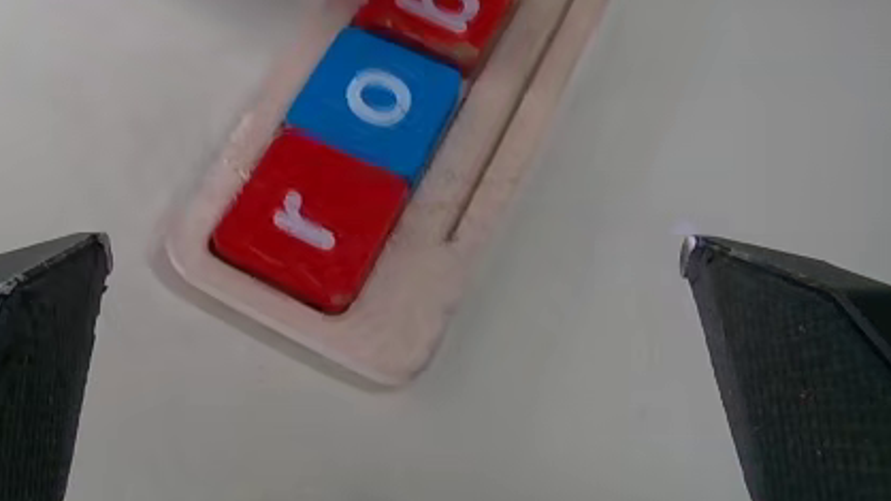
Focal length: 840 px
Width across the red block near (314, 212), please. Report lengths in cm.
2.9 centimetres
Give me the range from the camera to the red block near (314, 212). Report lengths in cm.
16.6 centimetres
